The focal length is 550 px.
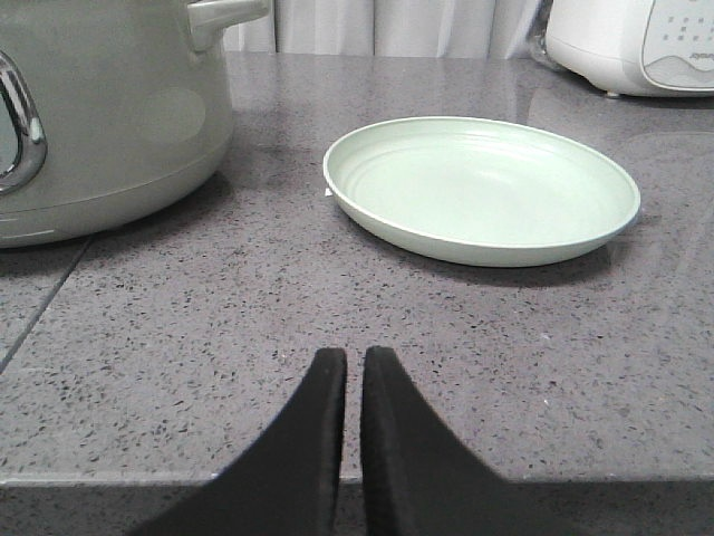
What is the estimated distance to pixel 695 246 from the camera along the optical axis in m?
0.34

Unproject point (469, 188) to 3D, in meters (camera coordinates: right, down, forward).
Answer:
(0.077, -0.044, 0.387)

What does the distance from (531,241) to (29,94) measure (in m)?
0.27

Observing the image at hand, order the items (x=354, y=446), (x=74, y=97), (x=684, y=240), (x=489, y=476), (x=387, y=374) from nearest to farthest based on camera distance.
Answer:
(x=489, y=476), (x=387, y=374), (x=354, y=446), (x=74, y=97), (x=684, y=240)

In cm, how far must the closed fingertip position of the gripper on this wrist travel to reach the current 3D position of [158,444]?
11.9

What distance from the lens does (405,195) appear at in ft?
1.21

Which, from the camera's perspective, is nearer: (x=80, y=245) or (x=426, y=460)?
(x=426, y=460)

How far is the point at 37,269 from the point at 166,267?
6.6 cm

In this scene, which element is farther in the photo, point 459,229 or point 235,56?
point 235,56

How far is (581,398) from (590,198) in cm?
16.5

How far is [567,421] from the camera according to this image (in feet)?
0.73

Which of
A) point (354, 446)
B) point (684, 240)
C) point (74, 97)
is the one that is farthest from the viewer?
point (684, 240)

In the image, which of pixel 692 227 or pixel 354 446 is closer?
pixel 354 446

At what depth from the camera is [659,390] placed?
23.9 cm

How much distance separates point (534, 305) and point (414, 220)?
0.09 metres

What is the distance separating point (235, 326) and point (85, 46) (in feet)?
0.48

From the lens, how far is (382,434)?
8.3 cm

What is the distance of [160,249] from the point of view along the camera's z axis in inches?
12.39

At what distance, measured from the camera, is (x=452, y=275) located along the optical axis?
304mm

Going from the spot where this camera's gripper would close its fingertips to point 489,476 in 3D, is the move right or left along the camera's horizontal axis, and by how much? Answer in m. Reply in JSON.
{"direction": "right", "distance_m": 0.017}

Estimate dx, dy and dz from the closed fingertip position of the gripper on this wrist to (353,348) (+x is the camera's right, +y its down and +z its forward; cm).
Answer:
(-0.2, 1.4, 13.1)

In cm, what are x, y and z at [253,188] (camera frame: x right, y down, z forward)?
(-7.3, -4.4, 38.7)

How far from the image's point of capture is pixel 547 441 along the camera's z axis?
0.703 feet

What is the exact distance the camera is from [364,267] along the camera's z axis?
0.31m

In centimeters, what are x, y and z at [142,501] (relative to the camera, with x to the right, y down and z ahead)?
(-7.6, 8.8, 19.7)

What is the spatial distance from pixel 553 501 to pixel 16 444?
0.648ft

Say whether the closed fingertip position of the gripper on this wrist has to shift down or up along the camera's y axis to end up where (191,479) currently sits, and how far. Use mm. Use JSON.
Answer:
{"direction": "down", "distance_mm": 49}
